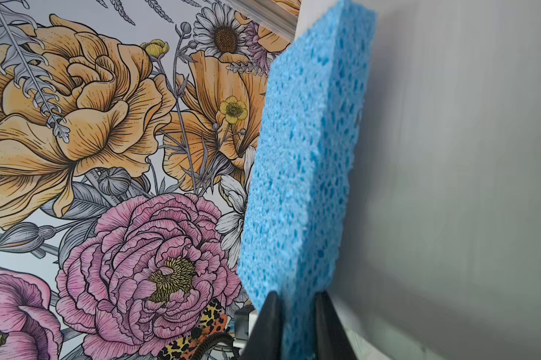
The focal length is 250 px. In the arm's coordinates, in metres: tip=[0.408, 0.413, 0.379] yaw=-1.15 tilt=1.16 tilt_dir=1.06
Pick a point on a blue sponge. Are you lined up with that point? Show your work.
Blue sponge: pixel (319, 73)
Where the gripper would land if it went straight down: (332, 297)
Gap right in the picture ≈ 0.029 m, ignoring height (the point only appears left of the landing spot because of the viewpoint)
Gap up in the picture ≈ 0.075 m
Picture right, in the arm's axes = (cos(yaw), sin(yaw)) = (cos(-1.15), sin(-1.15)) = (0.408, -0.913)
Picture up, in the arm's axes = (-sin(yaw), cos(yaw)) = (0.913, 0.408)
Move = gap right × picture right + gap up × picture up = 0.029 × (0.408, -0.913) + 0.075 × (0.913, 0.408) = (0.080, 0.004) m
Target = tip + move = (0.408, 0.413) + (0.080, 0.004) = (0.488, 0.417) m
Length of the move = √(0.080² + 0.004²) = 0.080 m
Lined up (within 0.02 m)? 0.080 ≥ 0.02, so no
